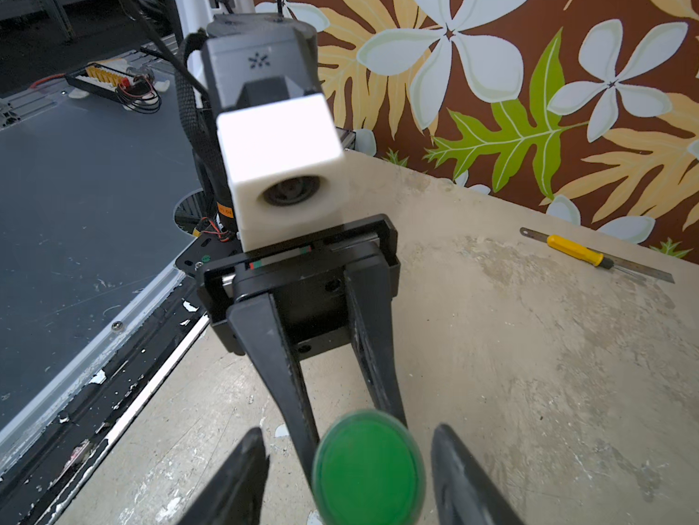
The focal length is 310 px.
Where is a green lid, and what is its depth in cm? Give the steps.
Pixel: (368, 476)
Endpoints: (312, 477), (424, 477)
Size in pixels = 424 - 312 = 112 px
Physical size ≈ 3.2 cm
Distance = focal length · physical size / size in pixels = 310 · 3.2 / 112 = 8.9 cm
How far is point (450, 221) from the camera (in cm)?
49.4
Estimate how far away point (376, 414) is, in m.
0.099
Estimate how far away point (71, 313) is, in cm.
34.0
